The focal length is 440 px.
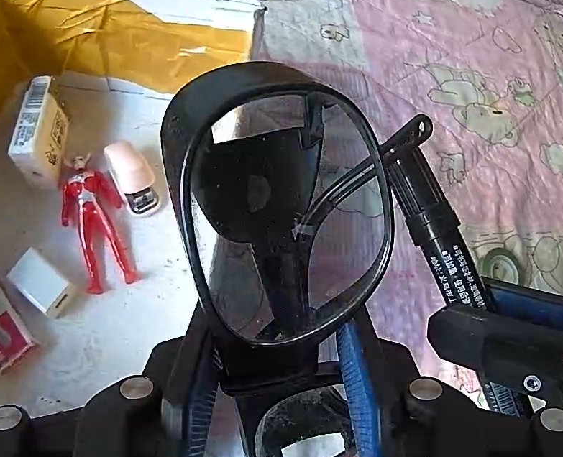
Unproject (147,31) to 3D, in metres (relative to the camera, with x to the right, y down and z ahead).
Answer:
(-0.104, -0.149, 0.303)

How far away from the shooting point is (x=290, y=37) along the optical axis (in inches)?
17.16

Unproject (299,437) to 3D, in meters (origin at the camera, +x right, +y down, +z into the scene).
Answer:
(0.006, 0.069, 0.134)

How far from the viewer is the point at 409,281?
0.338 m

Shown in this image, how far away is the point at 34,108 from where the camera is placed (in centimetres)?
28.8

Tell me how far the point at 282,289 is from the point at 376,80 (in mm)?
374

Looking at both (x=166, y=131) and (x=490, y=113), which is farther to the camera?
(x=490, y=113)

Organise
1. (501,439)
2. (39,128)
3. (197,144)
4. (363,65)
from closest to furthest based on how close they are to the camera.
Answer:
(501,439) → (197,144) → (39,128) → (363,65)

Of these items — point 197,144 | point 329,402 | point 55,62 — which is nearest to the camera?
point 197,144

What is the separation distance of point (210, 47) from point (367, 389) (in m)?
0.295

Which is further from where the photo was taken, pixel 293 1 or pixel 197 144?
pixel 293 1

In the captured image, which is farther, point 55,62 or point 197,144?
point 55,62

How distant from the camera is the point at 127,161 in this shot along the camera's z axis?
0.299 m

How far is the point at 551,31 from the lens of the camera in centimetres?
55.3

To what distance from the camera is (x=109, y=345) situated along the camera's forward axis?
281mm

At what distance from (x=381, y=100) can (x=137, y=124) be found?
0.233m

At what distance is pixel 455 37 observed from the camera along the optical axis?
48.9 cm

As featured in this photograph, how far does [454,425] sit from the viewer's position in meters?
0.070

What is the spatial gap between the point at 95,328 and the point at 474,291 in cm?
25.1

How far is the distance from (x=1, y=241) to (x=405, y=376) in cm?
31.9

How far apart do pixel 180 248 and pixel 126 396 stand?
248 mm

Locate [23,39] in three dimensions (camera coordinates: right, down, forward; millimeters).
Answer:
(-222, -157, 306)

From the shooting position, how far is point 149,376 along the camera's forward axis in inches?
3.43
